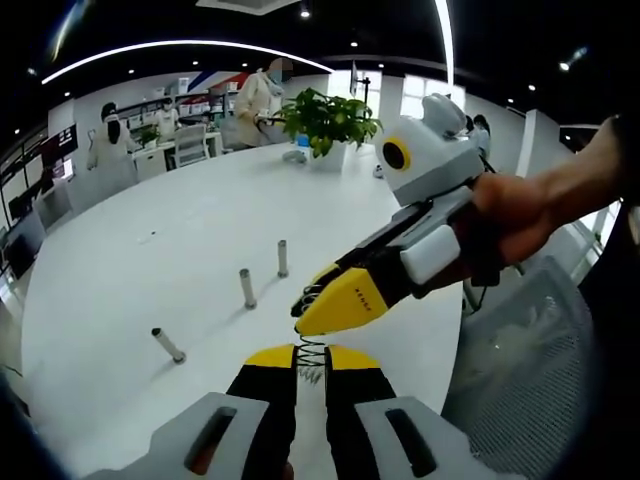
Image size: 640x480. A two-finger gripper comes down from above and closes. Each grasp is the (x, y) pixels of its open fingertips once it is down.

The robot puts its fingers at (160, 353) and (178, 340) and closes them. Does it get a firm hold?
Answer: Yes

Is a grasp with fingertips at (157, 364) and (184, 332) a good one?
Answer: Yes

